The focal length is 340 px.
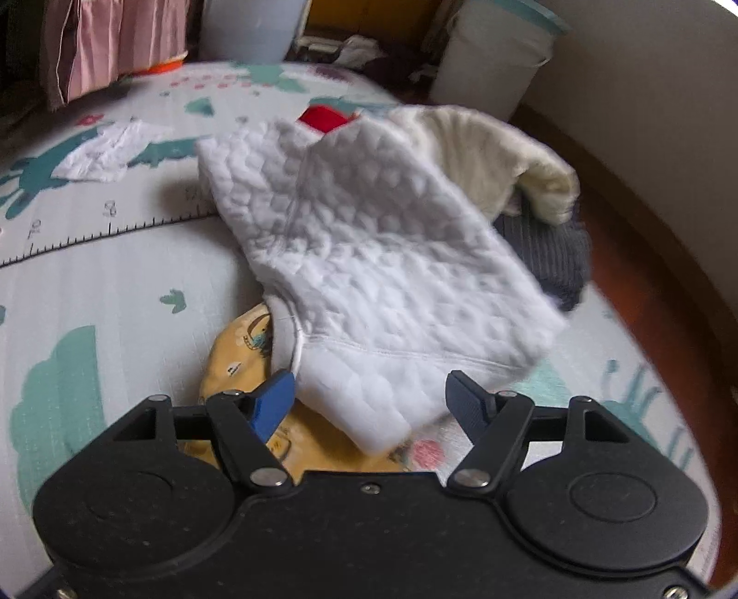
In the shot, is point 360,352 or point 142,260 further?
point 142,260

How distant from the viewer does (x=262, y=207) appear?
31.5 centimetres

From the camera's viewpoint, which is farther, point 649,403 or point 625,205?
point 625,205

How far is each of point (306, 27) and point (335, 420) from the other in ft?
4.379

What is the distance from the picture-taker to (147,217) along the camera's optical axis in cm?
31.8

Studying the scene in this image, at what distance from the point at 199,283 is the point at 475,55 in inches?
39.87

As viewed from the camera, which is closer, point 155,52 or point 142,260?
point 142,260

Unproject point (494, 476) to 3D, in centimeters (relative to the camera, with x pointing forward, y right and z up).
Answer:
(6.0, 2.5, -3.6)

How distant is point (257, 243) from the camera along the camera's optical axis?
12.33 inches

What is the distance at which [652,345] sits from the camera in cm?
48.9

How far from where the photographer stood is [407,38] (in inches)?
46.84

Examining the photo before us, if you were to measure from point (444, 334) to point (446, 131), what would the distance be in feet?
0.931

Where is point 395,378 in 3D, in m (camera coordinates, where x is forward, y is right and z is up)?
(0.212, 0.015, -0.051)

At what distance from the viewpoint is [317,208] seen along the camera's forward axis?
31.4 centimetres

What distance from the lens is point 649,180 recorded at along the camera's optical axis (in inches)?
33.20

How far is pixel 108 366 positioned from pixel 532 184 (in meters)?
0.472

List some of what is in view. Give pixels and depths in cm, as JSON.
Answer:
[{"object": "white quilted garment", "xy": [369, 257], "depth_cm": 28.7}]

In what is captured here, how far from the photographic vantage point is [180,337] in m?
0.250
